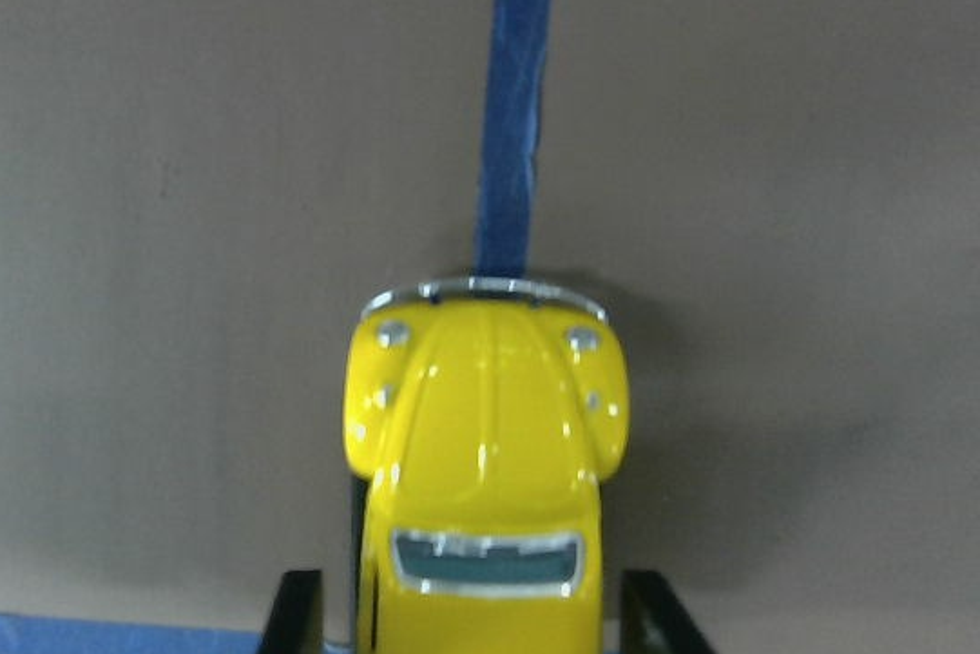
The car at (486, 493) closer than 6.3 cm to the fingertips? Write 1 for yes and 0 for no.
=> 1
